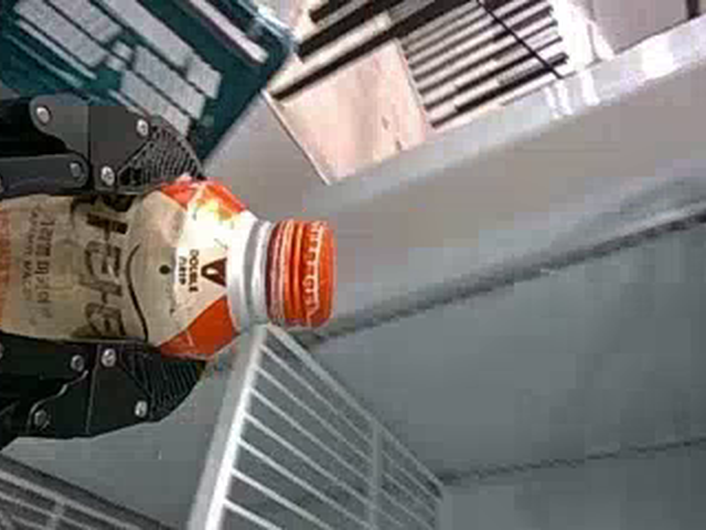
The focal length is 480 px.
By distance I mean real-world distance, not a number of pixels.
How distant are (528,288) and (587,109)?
0.121 meters

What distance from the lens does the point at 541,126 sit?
0.237 meters

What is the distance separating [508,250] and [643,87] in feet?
0.361

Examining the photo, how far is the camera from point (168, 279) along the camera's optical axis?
0.463ft

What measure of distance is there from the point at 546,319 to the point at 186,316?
0.859 ft

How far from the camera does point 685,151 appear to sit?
0.237 meters

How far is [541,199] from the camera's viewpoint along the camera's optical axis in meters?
0.264

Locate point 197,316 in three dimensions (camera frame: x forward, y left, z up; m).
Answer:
(0.146, 0.047, -0.016)

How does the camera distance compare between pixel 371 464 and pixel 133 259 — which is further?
pixel 371 464

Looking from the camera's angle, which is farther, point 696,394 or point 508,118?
point 696,394

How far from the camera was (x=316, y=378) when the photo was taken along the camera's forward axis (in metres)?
0.379

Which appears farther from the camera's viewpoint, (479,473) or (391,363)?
(479,473)

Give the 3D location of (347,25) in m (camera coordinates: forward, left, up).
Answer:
(1.115, 0.013, 0.561)

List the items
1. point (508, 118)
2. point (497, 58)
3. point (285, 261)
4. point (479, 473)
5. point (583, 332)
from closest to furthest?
point (285, 261) → point (508, 118) → point (583, 332) → point (479, 473) → point (497, 58)

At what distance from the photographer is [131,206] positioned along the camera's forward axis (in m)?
0.147

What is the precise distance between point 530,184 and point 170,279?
19.6 centimetres

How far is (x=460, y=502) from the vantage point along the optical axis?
0.523 m

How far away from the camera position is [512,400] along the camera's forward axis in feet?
1.329

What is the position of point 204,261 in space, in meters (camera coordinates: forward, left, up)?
(0.143, 0.045, 0.001)

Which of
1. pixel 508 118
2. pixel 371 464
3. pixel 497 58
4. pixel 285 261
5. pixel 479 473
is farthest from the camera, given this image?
pixel 497 58

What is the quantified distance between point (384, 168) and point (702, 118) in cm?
15.9

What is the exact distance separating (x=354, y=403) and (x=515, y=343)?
0.464 ft

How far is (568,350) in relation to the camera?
35.2cm
